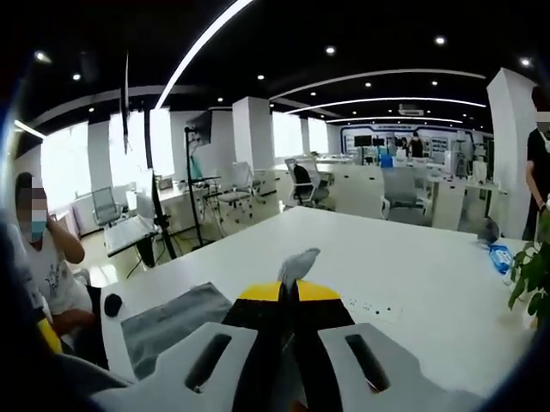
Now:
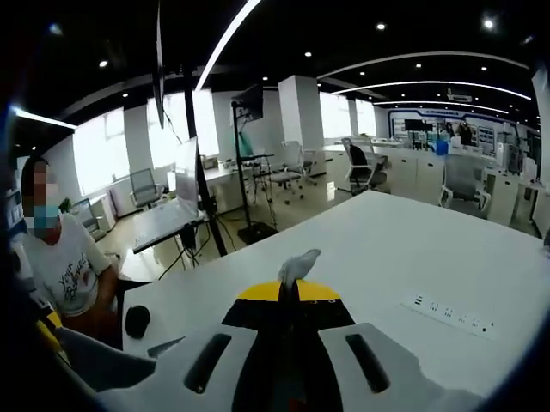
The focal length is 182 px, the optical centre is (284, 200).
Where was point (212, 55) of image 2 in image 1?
[173, 76]
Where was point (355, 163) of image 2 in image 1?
[298, 181]
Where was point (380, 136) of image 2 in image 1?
[331, 153]
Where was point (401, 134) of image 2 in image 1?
[353, 150]
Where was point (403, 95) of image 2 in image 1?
[354, 113]
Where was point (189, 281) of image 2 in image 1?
[148, 277]
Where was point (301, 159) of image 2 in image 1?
[250, 179]
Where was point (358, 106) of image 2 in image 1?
[311, 125]
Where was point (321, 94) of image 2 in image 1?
[274, 114]
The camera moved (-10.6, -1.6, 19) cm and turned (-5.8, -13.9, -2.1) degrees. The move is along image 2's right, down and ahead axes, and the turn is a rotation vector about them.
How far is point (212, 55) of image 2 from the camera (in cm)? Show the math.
Same point in image 1: (173, 76)
Lens distortion: too large to triangulate
Depth ≈ 211.2 cm
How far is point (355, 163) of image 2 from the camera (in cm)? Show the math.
Same point in image 1: (298, 181)
Lens distortion: small
Corrected for the turn = (298, 181) rotated by (5.8, 13.9, 2.1) degrees = (346, 162)
Parallax in x = 346 - 355 = -9 px, too small to triangulate
Depth ≈ 223.6 cm
